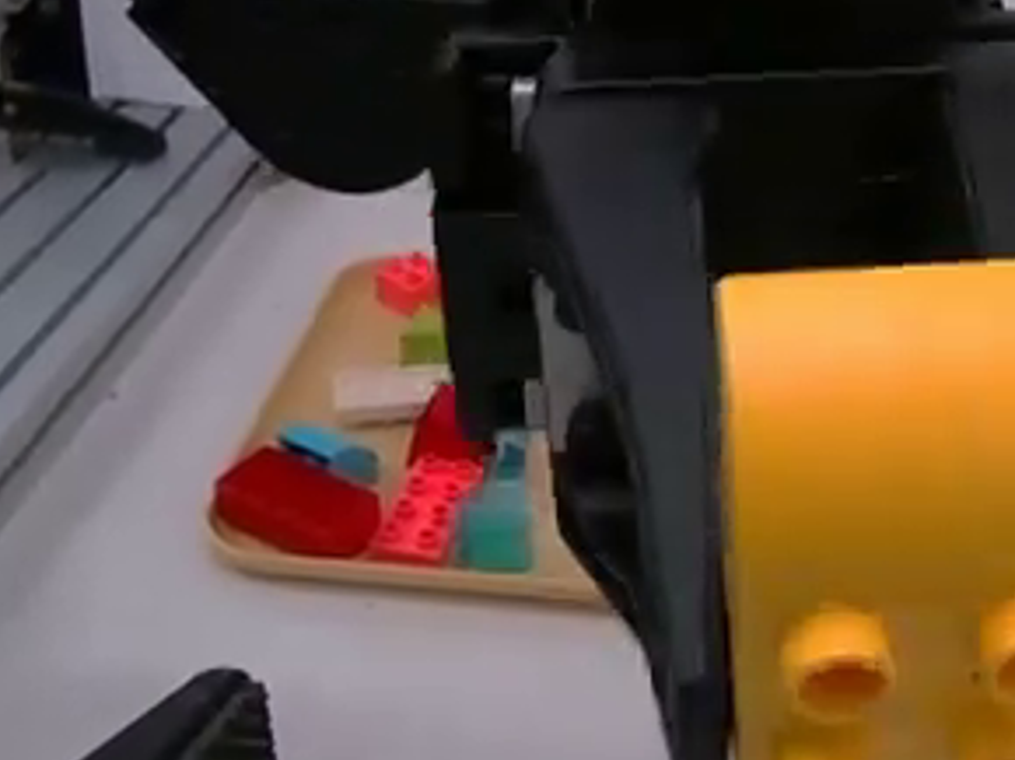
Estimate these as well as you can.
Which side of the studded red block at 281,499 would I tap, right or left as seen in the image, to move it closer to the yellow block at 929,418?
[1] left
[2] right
1
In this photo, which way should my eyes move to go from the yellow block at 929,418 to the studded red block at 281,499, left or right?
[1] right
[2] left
2
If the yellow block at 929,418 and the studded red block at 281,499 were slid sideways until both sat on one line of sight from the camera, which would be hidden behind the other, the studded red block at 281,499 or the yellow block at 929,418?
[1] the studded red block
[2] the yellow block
1
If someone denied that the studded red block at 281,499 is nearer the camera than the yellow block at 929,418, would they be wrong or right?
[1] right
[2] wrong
1
